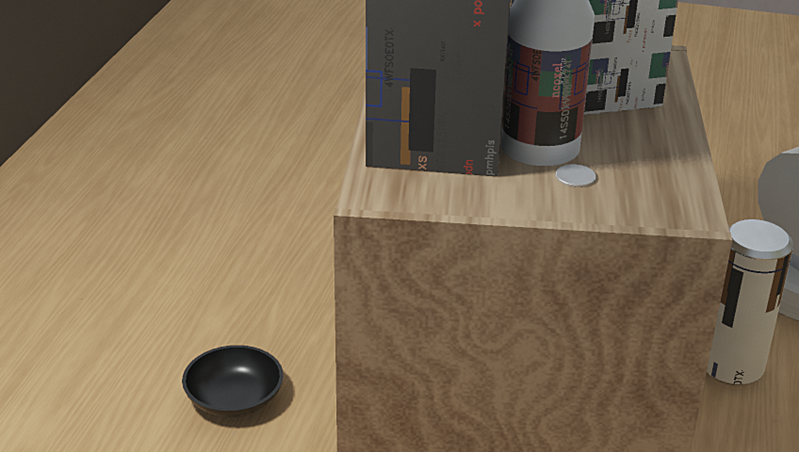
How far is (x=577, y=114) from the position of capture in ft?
2.665

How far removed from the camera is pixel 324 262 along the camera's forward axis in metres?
1.172

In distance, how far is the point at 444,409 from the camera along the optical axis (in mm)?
848

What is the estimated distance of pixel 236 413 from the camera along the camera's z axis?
0.972 meters

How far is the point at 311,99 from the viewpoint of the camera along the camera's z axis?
1.442m

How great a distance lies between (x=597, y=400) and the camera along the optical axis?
0.832 m

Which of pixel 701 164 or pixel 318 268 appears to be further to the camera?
pixel 318 268

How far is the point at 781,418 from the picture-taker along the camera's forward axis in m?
1.002

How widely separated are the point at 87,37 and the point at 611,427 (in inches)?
34.04

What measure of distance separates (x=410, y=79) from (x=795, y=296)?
19.12 inches

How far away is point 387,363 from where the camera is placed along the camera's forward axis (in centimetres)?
83.0

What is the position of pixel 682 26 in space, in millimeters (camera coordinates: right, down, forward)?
(366, -258, 1626)

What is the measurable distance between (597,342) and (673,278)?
67mm

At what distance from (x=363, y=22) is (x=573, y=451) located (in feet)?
2.905

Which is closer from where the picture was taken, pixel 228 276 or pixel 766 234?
pixel 766 234

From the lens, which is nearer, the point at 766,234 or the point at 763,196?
the point at 766,234

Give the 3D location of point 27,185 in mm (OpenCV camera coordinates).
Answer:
(-377, -41, 1275)
